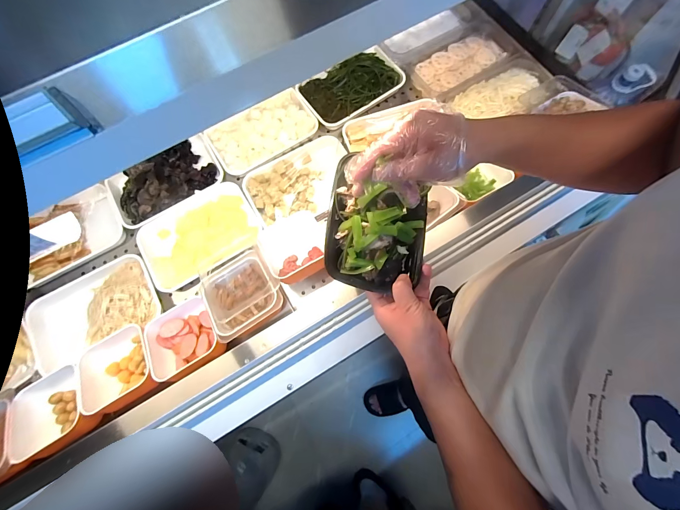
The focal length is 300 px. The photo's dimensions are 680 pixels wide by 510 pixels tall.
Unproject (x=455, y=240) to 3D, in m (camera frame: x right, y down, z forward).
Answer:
(0.220, -0.027, 0.561)

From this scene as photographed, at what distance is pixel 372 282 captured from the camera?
0.42 meters

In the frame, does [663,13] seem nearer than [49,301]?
No

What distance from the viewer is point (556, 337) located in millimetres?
254

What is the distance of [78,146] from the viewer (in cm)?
21.8

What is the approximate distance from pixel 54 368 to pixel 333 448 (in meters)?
1.01

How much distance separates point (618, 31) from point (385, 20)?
62.30 inches

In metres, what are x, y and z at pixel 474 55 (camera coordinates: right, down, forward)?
(0.403, -0.601, 0.887)

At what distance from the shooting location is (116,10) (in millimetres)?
385

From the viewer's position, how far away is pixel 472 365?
1.107 feet

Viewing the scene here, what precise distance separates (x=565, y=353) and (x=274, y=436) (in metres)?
1.29

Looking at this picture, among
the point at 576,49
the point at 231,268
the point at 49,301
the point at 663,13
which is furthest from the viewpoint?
the point at 576,49

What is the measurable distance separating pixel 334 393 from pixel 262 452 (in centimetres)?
35.8

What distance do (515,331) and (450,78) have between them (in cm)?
84.6

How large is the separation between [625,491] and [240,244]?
71.7 cm

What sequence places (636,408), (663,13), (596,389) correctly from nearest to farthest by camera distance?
1. (636,408)
2. (596,389)
3. (663,13)

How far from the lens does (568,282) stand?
25.8cm

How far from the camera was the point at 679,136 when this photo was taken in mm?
328

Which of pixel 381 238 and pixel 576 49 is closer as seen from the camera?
pixel 381 238

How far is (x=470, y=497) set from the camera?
296 mm

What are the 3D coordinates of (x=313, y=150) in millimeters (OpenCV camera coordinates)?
(-74, -291, 822)

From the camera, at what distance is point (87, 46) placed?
16.00 inches
